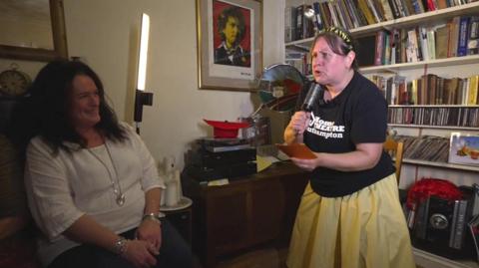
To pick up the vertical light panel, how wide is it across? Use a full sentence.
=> From the image, the width of the vertical light panel is estimated at 0.04 meters.
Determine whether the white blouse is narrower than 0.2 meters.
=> no
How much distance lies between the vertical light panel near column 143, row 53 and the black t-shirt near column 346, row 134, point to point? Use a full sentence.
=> From the vertical light panel near column 143, row 53 to the black t-shirt near column 346, row 134 it is 1.09 meters.
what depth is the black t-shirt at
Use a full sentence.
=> The camera is separated from the black t-shirt by 1.27 meters.
